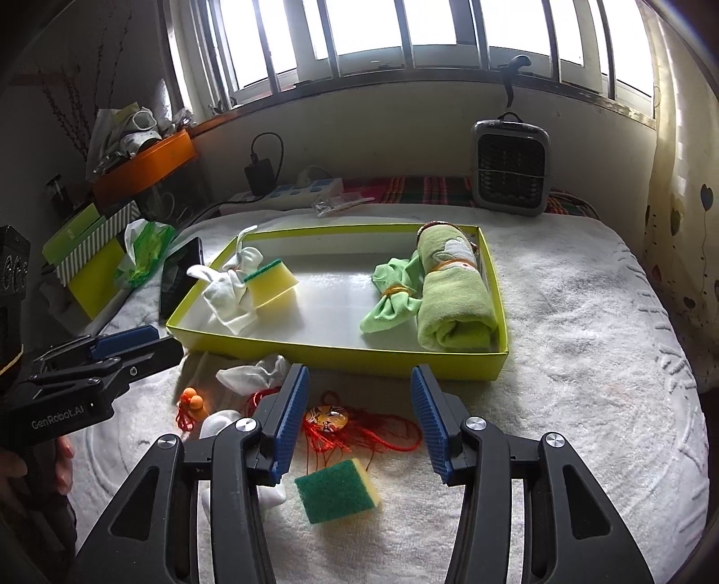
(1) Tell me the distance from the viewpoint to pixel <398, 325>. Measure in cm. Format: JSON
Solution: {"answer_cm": 21.0}
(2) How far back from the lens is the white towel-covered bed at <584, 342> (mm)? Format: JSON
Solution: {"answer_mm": 167}
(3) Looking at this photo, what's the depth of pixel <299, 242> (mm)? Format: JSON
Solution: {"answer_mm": 299}
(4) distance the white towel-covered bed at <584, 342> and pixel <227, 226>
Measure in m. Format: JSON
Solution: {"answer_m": 0.516}
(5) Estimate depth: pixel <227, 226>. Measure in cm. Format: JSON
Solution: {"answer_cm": 43.1}
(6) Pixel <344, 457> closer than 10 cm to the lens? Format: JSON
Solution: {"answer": false}
